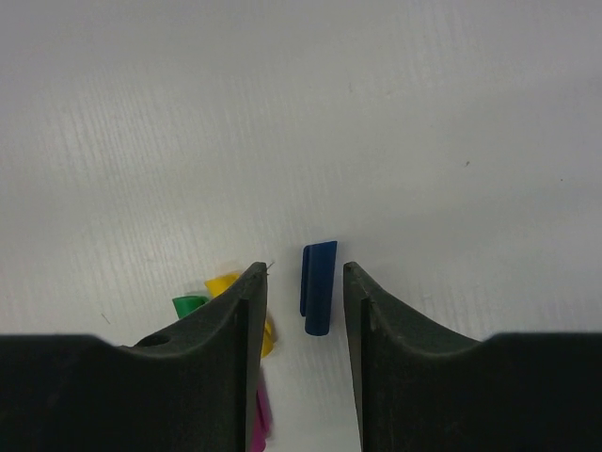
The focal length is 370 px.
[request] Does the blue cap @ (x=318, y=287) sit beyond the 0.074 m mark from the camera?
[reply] yep
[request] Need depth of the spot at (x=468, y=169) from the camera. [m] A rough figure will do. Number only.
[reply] 0.16
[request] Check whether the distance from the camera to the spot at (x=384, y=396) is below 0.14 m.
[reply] yep
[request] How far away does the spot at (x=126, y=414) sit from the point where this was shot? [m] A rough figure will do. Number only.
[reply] 0.04
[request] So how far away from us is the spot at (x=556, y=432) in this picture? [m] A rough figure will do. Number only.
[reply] 0.03
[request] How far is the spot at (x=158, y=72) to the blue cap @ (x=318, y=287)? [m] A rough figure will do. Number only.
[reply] 0.12
